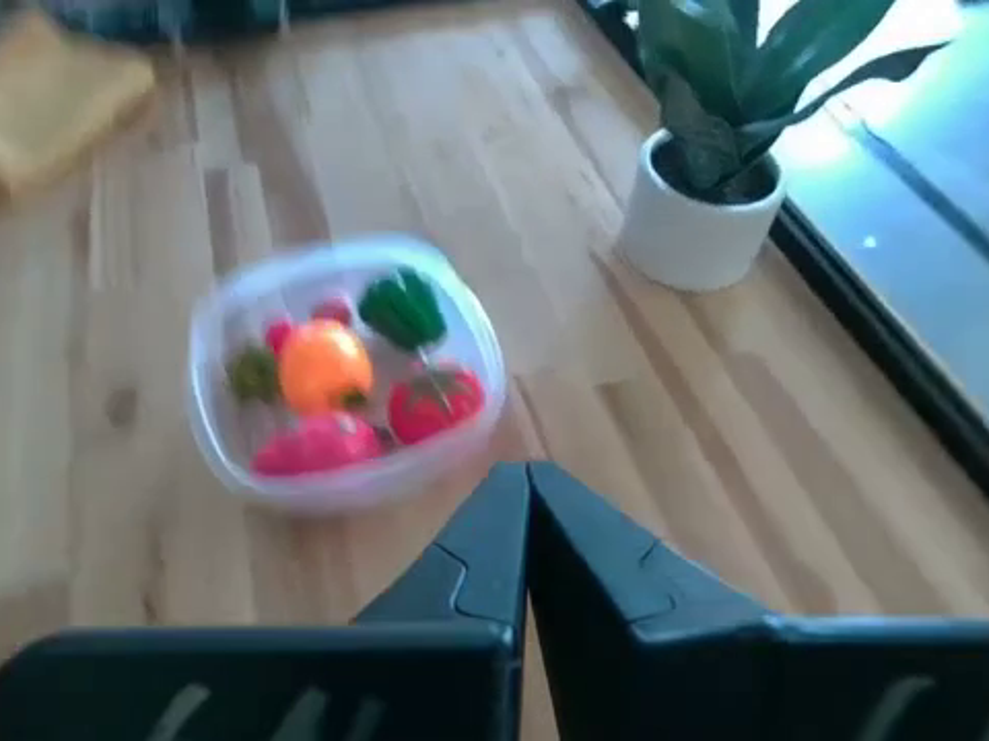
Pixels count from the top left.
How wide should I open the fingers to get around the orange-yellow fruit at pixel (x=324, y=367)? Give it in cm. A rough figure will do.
5 centimetres
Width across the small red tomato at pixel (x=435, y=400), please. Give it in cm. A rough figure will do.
3 centimetres
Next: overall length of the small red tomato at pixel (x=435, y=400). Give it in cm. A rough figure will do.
6 centimetres
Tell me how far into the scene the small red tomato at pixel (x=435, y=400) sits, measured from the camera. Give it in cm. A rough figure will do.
38 centimetres
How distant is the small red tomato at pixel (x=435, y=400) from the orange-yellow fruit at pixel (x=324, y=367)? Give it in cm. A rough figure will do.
7 centimetres
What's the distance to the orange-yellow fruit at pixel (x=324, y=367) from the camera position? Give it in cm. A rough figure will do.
38 centimetres
